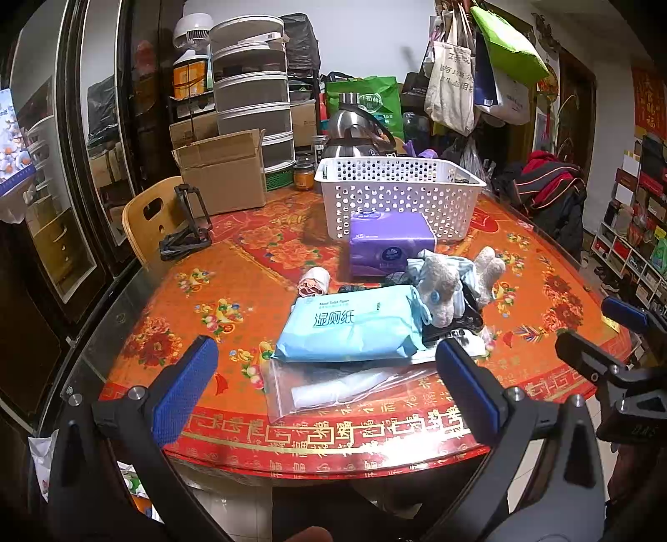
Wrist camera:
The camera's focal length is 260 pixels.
Sliding the grey plush toy straight sideways out of the frame, which way is the shorter trip, left or right?
1. right
2. left
1
Which side should I shove the grey plush toy from, left or right, so it slides out of the frame across the more distant side edge?
1. left
2. right
2
